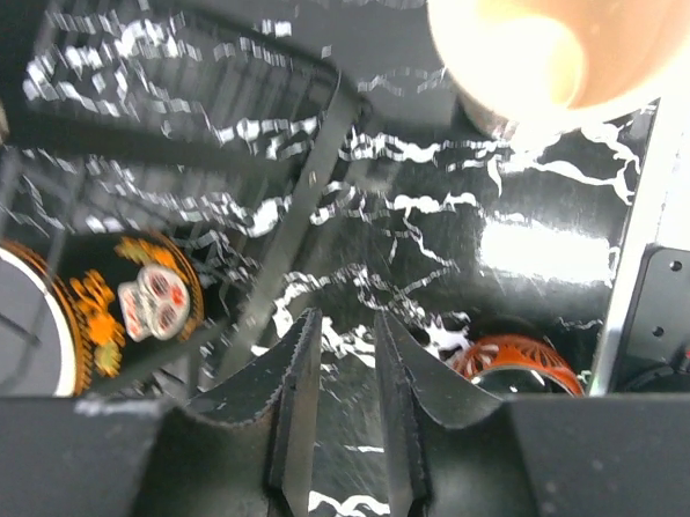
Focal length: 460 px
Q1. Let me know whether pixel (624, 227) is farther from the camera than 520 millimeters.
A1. no

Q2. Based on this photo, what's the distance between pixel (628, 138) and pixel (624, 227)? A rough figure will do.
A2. 53 millimeters

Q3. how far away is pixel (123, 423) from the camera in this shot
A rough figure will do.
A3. 35 millimeters

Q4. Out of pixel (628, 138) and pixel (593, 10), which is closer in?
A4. pixel (593, 10)

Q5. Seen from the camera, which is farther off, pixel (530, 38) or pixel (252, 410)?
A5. pixel (530, 38)

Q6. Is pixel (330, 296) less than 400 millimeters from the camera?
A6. yes

